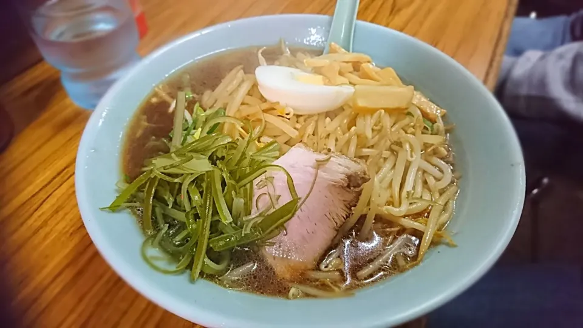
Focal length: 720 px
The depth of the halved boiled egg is 39 centimeters.
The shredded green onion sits 34 centimeters from the camera.
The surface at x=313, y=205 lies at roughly 36 centimeters from the camera.
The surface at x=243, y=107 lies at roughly 40 centimeters from the camera.
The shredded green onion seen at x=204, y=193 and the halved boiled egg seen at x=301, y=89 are 9 centimeters apart.
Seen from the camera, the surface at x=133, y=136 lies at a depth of 39 centimeters.
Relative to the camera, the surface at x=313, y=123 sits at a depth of 39 centimeters.
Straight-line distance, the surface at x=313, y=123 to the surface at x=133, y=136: 10 centimeters.
